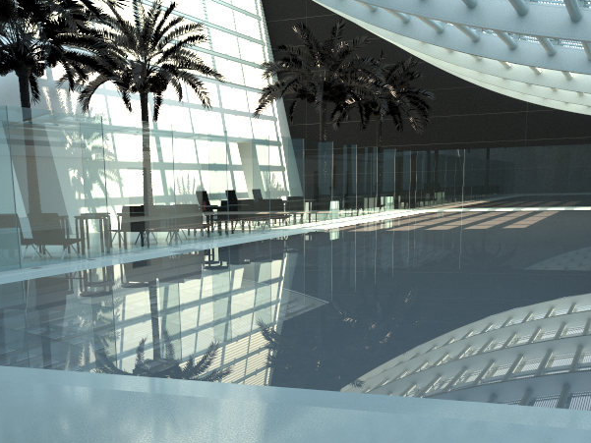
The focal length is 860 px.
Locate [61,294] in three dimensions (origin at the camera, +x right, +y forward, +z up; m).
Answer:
(-3.07, 11.19, -0.92)

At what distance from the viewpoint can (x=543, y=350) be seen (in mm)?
6875

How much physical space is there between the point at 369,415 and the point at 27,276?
999 cm

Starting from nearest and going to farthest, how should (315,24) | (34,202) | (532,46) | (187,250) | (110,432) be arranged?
(110,432) < (34,202) < (187,250) < (532,46) < (315,24)

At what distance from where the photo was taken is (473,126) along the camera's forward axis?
42576 mm

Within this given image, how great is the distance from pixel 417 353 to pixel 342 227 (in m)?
20.8

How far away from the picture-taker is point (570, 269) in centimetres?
1315

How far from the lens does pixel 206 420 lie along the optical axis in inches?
183

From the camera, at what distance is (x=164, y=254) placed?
17601 mm

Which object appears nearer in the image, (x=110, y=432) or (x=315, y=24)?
(x=110, y=432)

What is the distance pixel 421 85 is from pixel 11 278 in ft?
107

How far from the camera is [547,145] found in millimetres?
41461

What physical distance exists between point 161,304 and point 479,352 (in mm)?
4401

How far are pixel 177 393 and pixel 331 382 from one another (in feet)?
3.54

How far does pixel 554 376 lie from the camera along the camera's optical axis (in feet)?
19.4

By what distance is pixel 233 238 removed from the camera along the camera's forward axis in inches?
878

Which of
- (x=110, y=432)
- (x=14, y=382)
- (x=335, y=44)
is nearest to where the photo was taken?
(x=110, y=432)

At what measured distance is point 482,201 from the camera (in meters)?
41.2

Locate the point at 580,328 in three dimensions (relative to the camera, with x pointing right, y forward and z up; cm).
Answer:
(256, 788, -97)

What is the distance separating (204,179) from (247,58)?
73.2ft

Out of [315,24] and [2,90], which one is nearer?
[2,90]

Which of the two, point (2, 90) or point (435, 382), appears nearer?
point (435, 382)

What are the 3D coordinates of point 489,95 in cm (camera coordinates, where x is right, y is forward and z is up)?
(878, 4231, 551)
